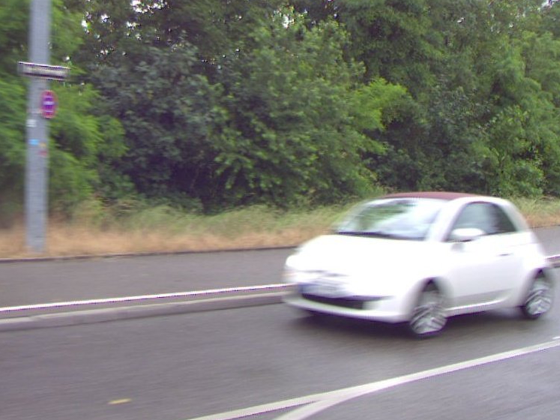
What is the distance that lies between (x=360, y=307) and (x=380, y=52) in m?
22.2

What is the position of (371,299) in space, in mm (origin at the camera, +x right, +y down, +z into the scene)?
(971, 955, 8745)

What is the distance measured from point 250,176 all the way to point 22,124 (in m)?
9.20

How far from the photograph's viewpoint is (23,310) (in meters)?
7.57

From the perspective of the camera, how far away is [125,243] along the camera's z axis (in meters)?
12.5

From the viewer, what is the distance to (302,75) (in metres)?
21.5

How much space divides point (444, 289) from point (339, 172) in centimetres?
1374

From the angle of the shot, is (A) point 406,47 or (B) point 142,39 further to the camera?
(A) point 406,47

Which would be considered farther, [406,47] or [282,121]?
[406,47]

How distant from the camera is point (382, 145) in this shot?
93.5ft

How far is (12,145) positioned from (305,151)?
32.5ft

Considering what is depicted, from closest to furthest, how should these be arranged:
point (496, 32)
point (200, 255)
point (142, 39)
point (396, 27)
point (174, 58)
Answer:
point (200, 255) → point (174, 58) → point (142, 39) → point (396, 27) → point (496, 32)

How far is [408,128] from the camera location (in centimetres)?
3133

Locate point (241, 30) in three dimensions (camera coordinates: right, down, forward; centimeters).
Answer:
(-127, -569, 2453)

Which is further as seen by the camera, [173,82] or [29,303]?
[173,82]

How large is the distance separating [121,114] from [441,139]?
14250mm

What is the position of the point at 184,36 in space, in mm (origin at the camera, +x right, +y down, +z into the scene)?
(-2936, -5191, 22736)

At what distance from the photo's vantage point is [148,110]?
20489 mm

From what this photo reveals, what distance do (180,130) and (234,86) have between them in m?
2.83

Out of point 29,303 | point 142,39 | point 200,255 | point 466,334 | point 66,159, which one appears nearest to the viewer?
point 29,303

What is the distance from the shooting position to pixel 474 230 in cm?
905

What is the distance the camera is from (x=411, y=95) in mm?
30711

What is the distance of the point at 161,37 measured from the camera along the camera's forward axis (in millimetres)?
21810
